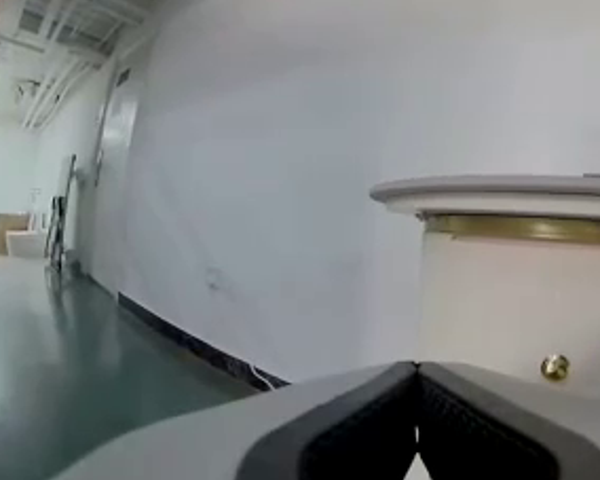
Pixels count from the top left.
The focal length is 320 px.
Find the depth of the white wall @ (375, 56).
1026 millimeters.
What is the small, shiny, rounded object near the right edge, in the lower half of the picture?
A gold-coloured knob
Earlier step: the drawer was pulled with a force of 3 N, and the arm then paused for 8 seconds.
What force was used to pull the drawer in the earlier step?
The drawer was pulled with a force of 3 N.
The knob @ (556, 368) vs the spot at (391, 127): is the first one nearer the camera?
Yes.
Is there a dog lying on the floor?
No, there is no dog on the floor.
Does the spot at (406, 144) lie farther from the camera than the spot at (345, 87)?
No.
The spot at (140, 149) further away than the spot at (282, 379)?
Yes.
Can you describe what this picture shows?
A black gripper points into a white-walled room with a shiny greenish floor, next to a white piece of furniture with a rounded top and gold trim.
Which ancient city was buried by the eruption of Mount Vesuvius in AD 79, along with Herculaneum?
Pompeii
